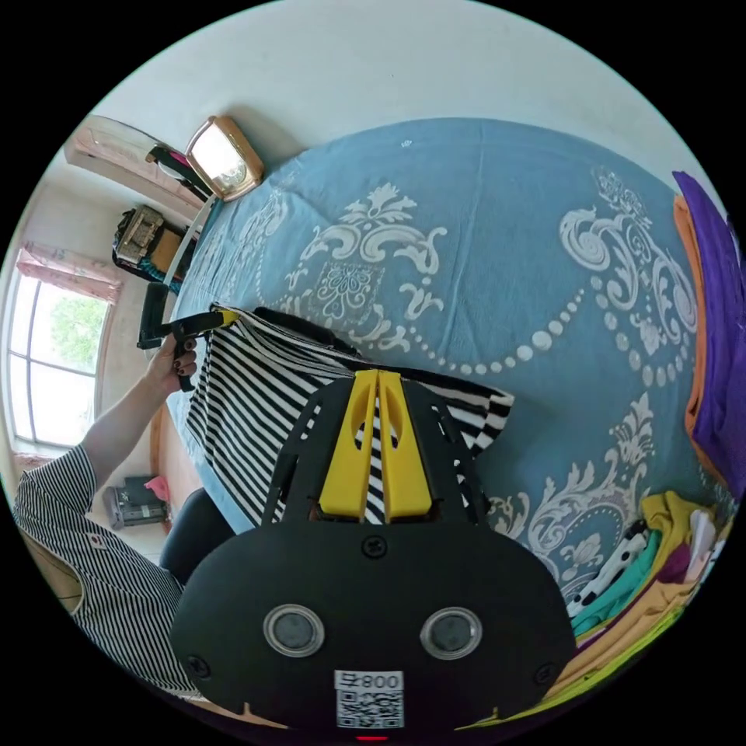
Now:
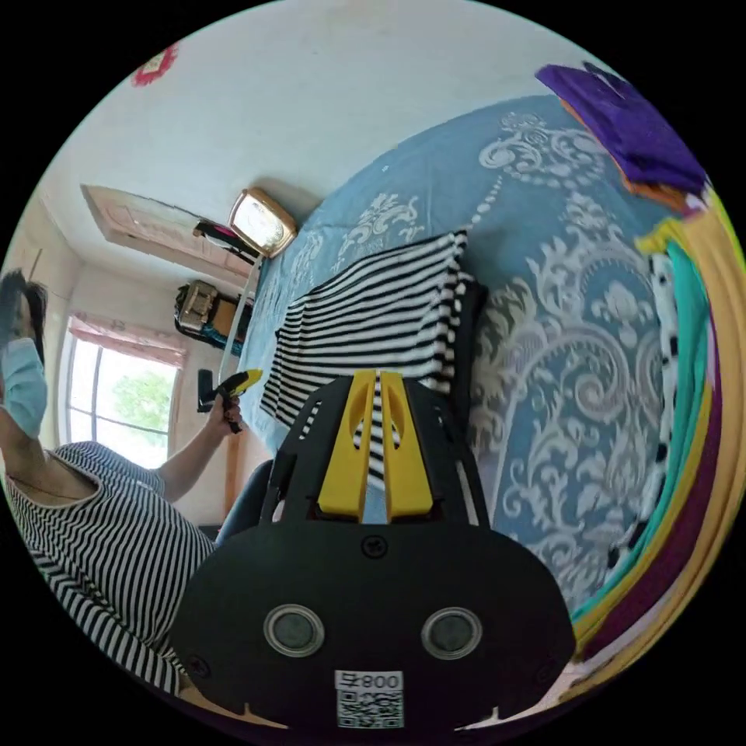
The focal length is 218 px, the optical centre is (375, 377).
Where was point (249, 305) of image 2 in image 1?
[194, 242]
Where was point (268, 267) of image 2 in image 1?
[219, 211]
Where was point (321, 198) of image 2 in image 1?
[305, 146]
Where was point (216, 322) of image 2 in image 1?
[155, 255]
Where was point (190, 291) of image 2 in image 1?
[135, 218]
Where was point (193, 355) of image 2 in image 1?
[126, 289]
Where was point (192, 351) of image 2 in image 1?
[126, 285]
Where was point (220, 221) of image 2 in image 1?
[177, 147]
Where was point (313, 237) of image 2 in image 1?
[277, 200]
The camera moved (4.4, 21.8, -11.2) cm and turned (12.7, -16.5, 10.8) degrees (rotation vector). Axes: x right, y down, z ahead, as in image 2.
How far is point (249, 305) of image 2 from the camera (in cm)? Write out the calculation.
In image 1: (194, 242)
Lens distortion: too large to triangulate
Depth by eye ~ 236.9 cm
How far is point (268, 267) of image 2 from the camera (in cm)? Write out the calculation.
In image 1: (219, 211)
Lens distortion: too large to triangulate
Depth by eye ~ 117.9 cm
